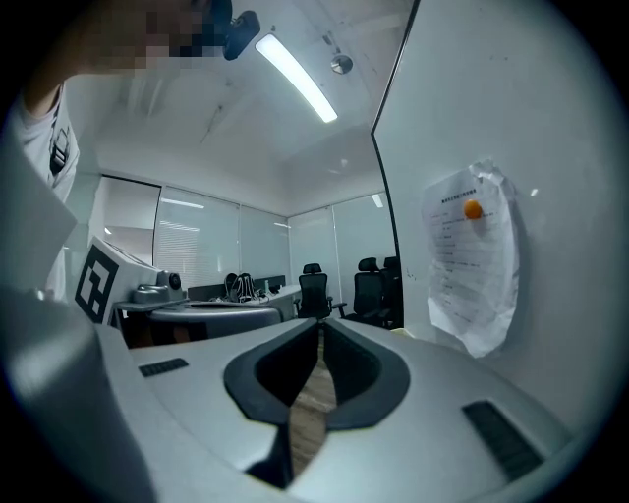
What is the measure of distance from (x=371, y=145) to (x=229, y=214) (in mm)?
2826

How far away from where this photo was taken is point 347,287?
2.65 metres

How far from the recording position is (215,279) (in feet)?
6.24

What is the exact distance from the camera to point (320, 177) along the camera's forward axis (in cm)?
292.5

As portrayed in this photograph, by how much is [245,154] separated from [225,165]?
0.52m

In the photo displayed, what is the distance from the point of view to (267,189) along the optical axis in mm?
2905

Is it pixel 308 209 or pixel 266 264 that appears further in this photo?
pixel 308 209

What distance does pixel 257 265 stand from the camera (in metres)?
2.58

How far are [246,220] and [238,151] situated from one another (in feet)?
4.43

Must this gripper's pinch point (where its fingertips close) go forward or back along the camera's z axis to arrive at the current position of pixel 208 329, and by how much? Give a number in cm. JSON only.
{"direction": "back", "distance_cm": 2.4}

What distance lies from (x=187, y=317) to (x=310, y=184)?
3308 mm

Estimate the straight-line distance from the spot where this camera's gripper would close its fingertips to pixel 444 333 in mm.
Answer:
322

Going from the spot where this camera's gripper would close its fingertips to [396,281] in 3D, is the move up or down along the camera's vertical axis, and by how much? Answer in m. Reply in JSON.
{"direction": "down", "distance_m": 0.057}

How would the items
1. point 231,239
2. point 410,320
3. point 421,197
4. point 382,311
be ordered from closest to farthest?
point 421,197 < point 410,320 < point 382,311 < point 231,239

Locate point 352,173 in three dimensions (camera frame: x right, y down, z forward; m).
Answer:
(0.629, -1.433, 2.614)

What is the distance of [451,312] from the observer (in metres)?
0.22

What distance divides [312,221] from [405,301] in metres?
2.80

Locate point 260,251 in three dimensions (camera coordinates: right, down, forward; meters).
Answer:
(-1.092, 0.061, 2.676)

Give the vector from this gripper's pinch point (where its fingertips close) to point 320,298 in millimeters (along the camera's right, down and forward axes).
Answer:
(36, 787, 2341)

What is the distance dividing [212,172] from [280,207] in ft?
5.04

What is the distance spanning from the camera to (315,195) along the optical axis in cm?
299.9

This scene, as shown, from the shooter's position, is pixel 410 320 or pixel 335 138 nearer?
pixel 410 320

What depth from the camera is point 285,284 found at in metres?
3.07

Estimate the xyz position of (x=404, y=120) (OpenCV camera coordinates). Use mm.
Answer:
(214, -323, 273)

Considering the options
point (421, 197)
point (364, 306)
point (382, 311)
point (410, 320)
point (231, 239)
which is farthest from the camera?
point (231, 239)

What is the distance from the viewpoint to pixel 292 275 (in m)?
3.27

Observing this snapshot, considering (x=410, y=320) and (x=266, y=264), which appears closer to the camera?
(x=410, y=320)
